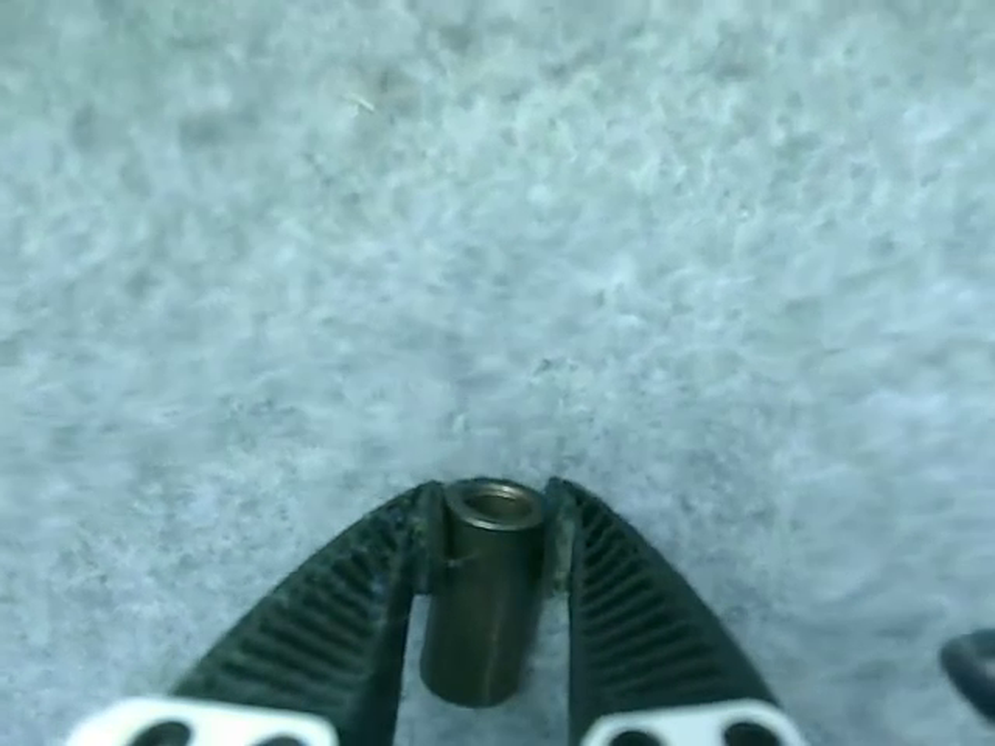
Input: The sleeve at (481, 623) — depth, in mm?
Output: 109mm
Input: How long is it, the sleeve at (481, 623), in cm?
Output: 3.6cm
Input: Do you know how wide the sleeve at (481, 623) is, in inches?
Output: 0.7in
